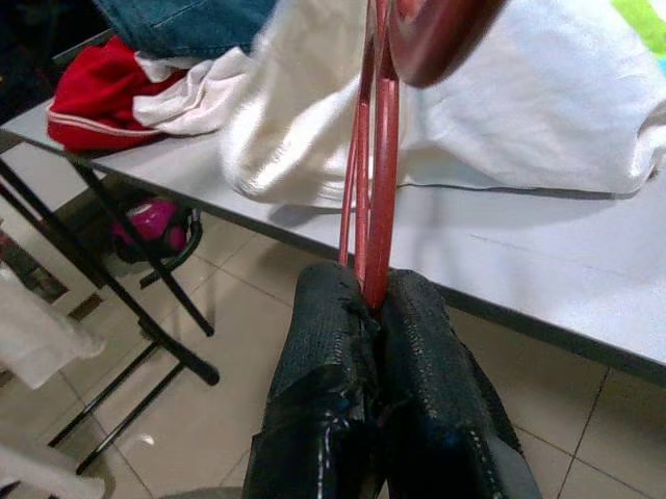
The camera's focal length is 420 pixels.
Q: the depth at the spot at pixel column 244, row 146? Use meters. Answer in JSON.
A: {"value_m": 0.241}
Q: what's the gap in depth from the spot at pixel column 568, row 296 to the spot at pixel column 72, row 148
Use meters. Answer in JSON.
A: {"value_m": 0.322}
Q: What's the distance from my viewpoint to the spot at pixel column 541, row 80? Use meters. Answer in JSON.
A: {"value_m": 0.200}
Q: Is the spot at pixel column 580, row 232 or the spot at pixel column 340, row 286 the nearer one? Answer in JSON.
A: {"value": "spot at pixel column 340, row 286"}
Q: I need the actual distance from the spot at pixel column 580, row 232 to the spot at pixel column 340, row 286, not the on-screen one. Use meters. Answer in JSON.
A: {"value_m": 0.196}
Q: Tell me how far into the scene the spot at pixel column 440, row 96 sits, measured from the camera. Use meters. Answer in JSON.
A: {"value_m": 0.220}
